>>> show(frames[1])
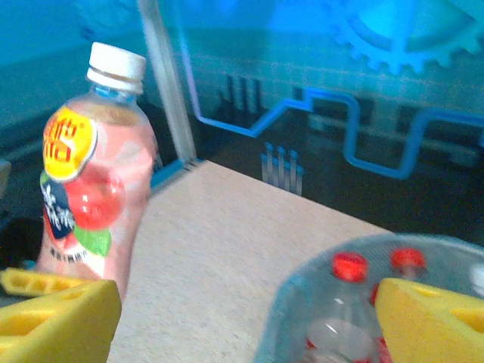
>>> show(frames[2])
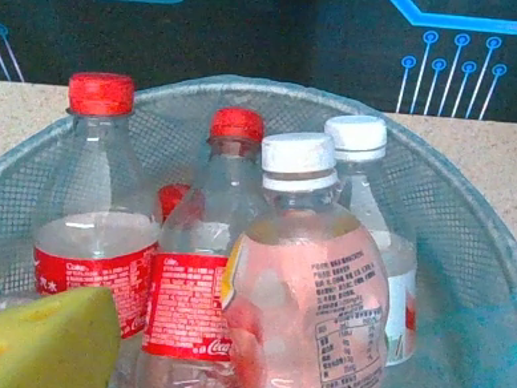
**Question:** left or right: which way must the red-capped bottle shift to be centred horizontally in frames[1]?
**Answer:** left

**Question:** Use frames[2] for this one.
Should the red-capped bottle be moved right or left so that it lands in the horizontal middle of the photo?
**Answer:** right

